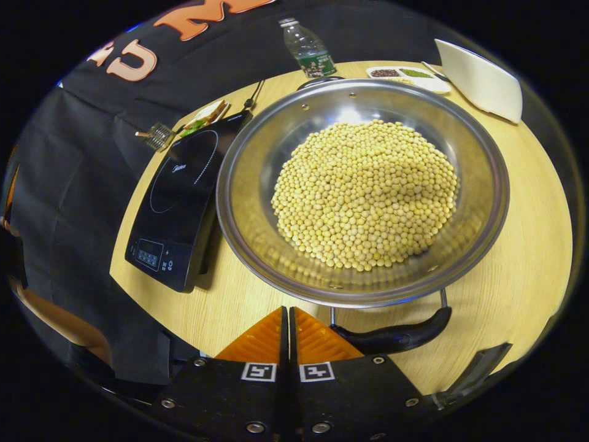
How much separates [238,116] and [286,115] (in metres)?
0.141

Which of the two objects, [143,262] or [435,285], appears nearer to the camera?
[435,285]

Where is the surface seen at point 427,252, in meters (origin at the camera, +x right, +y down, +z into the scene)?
(0.116, 0.030, 0.140)

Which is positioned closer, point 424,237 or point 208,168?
point 424,237

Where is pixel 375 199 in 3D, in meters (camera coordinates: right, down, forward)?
(0.080, -0.024, 0.182)

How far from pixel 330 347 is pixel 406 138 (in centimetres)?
24.1

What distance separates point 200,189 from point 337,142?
0.197 m

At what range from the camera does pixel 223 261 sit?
24.6cm

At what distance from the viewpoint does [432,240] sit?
14.4 centimetres

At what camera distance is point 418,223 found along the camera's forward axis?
155mm

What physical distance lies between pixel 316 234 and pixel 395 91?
8.54 inches

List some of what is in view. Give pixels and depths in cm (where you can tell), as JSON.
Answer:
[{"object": "pot", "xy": [361, 191], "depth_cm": 19.1}, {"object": "cooktop", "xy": [178, 196], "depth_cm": 26.7}, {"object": "table", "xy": [524, 246]}]

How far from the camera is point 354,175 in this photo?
0.201 metres

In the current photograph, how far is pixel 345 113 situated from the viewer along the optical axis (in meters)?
0.219

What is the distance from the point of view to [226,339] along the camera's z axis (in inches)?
7.63

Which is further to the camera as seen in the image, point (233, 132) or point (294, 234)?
point (233, 132)

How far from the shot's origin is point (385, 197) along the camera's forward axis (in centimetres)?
17.8

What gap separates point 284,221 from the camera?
0.214 meters
